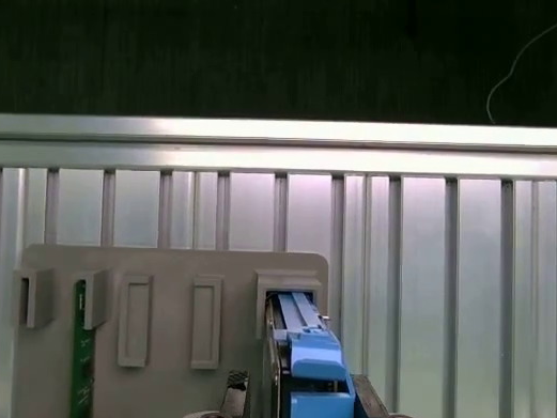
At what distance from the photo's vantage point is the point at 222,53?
1.055m

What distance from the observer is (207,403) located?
27.8 centimetres

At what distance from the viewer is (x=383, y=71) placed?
1.072m

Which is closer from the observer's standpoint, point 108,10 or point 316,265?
point 316,265

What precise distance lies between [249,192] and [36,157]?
0.149 m

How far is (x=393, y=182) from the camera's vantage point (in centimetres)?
29.8

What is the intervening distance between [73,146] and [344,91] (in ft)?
2.875

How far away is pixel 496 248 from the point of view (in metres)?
0.297

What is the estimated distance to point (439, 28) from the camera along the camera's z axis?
1.083 metres

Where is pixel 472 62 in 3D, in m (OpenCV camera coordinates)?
(0.497, -0.377, 1.084)

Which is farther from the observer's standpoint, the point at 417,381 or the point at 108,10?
the point at 108,10

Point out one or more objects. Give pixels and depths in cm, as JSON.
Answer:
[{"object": "pale grey plastic fixture plate", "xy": [172, 281], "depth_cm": 27.9}, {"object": "disk", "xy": [303, 338], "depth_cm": 15.1}, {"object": "thin green circuit strip", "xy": [84, 369], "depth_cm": 26.4}]

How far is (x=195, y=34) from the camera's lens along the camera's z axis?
105.3cm

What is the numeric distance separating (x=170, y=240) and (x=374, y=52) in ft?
3.096

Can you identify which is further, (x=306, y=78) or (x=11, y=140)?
(x=306, y=78)

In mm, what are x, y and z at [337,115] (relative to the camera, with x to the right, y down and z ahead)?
(147, -234, 1065)

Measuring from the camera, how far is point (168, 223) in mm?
289

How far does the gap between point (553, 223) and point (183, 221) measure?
258mm
